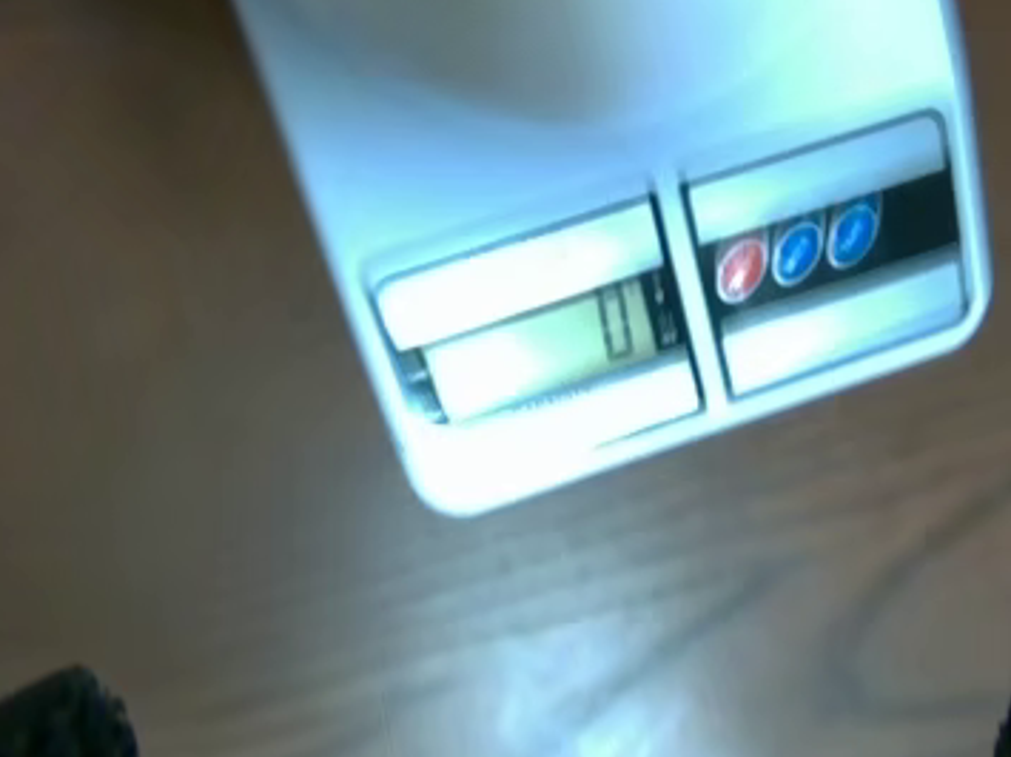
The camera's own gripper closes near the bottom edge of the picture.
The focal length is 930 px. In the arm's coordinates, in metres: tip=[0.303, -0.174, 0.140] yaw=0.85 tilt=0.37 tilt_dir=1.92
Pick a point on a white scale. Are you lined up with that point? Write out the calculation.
White scale: at (784, 197)
Where the gripper would land: (462, 478)
Gap right in the picture ≈ 0.074 m
Gap up in the picture ≈ 0.067 m
Picture right, in the arm's axes = (cos(yaw), sin(yaw)) = (cos(0.85), sin(0.85)) = (0.660, 0.751)
Picture up, in the arm's axes = (-sin(yaw), cos(yaw)) = (-0.751, 0.660)
Move = gap right * picture right + gap up * picture up = 0.074 * (0.660, 0.751) + 0.067 * (-0.751, 0.660) = (-0.001, 0.100) m
New position = tip + move = (0.303, -0.174) + (-0.001, 0.100) = (0.302, -0.074) m
Length of the move = sqrt((-0.001)^2 + 0.100^2) = 0.100 m
Lined up (within 0.02 m)? 0.100 >= 0.02, so no
